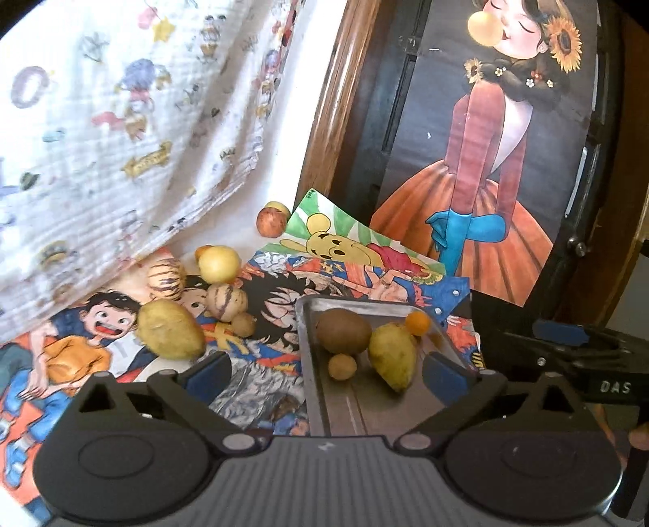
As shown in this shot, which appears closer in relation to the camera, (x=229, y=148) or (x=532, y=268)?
(x=229, y=148)

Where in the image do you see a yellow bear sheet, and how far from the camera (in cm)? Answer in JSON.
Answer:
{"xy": [337, 239], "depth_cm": 67.0}

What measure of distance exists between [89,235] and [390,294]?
422mm

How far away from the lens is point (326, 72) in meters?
0.56

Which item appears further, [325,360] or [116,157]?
[325,360]

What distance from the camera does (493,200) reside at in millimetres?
782

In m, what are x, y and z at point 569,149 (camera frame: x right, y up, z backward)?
(0.766, 0.414, -0.645)

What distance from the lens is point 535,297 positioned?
859 millimetres

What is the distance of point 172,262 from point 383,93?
0.76 meters

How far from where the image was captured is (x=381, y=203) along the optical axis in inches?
34.44

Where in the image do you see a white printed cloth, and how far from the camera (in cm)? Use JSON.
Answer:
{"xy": [122, 122], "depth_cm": 21.1}

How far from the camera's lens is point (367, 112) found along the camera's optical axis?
0.78 metres

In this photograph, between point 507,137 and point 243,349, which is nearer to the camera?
point 243,349

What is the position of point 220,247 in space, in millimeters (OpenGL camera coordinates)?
(-145, 45, -392)

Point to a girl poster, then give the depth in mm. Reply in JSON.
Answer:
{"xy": [499, 154], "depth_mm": 724}

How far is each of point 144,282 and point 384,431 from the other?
13.24 inches

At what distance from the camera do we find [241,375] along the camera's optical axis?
0.880ft

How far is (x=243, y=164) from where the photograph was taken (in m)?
0.49

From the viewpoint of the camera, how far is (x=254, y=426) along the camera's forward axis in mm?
219

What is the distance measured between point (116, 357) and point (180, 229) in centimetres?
21.4
